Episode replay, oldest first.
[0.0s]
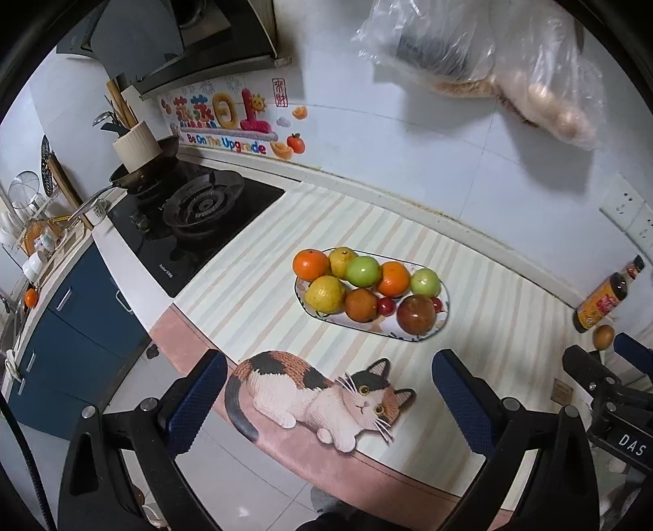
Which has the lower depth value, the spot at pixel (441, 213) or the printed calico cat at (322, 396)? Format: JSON {"answer": "printed calico cat at (322, 396)"}
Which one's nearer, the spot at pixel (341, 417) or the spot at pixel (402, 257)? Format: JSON {"answer": "spot at pixel (341, 417)"}
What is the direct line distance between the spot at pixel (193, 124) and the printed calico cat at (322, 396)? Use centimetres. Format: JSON {"answer_cm": 102.2}
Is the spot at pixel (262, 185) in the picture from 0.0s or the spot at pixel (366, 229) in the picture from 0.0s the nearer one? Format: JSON {"answer": "spot at pixel (366, 229) in the picture from 0.0s"}
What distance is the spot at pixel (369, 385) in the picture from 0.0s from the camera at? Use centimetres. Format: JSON {"answer_cm": 36.8}
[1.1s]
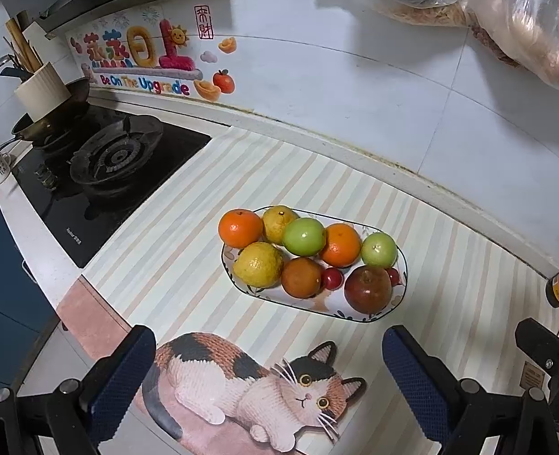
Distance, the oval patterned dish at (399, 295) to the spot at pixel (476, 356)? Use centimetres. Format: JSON {"answer_cm": 18.0}
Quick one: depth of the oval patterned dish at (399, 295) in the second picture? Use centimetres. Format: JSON {"answer_cm": 36.2}
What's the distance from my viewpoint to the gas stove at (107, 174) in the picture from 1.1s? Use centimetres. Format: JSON {"answer_cm": 50.9}
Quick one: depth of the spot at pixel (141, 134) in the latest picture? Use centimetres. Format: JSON {"answer_cm": 60.1}
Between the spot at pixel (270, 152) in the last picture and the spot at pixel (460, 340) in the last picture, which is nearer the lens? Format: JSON {"answer": "spot at pixel (460, 340) in the last picture"}
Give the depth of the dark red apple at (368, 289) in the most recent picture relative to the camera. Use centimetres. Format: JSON {"answer_cm": 33.3}
